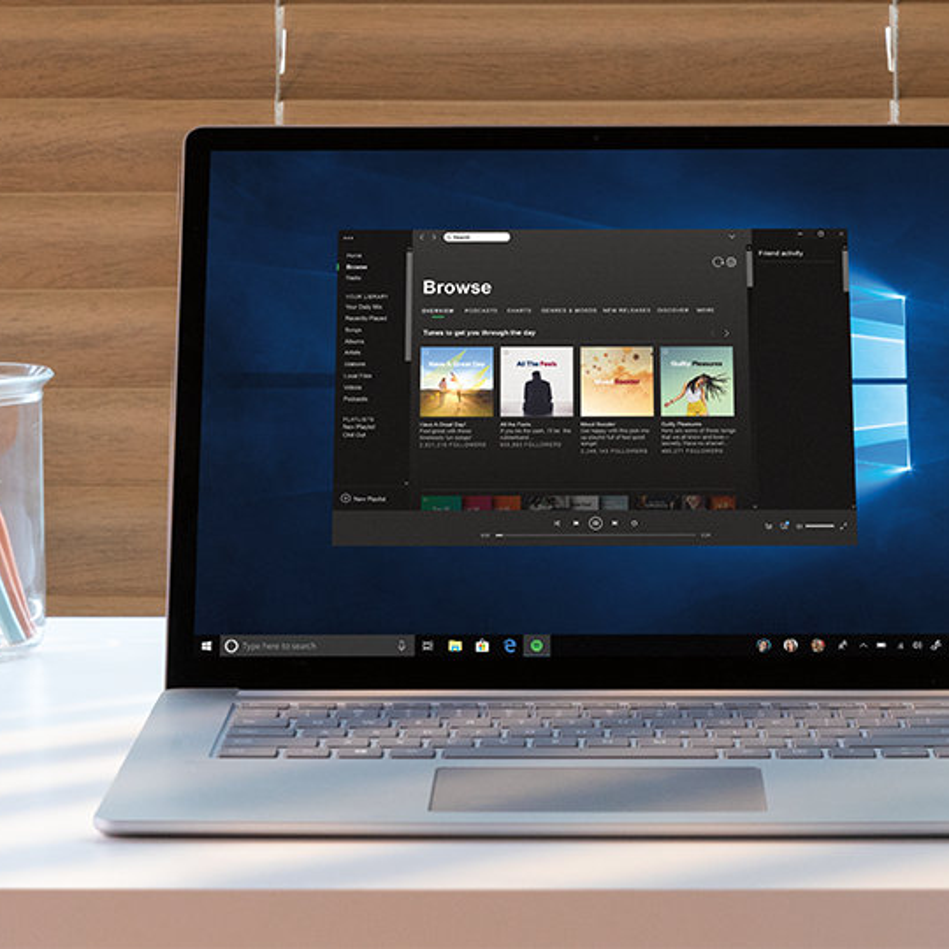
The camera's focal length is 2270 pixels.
Tell me the distance from the viewpoint to the keyboard key near [582, 753]. Answer in a sentence.
Answer:
The keyboard key near [582, 753] sits 32.5 inches from the camera.
Camera distance of the laptop near [601, 492]? Answer in a sentence.
Answer:
The depth of the laptop near [601, 492] is 36.0 inches.
How distant is the surface at [744, 271] from the keyboard key near [582, 753]? Answer in a sentence.
Answer:
Going straight from the keyboard key near [582, 753] to the surface at [744, 271] covers 8.6 inches.
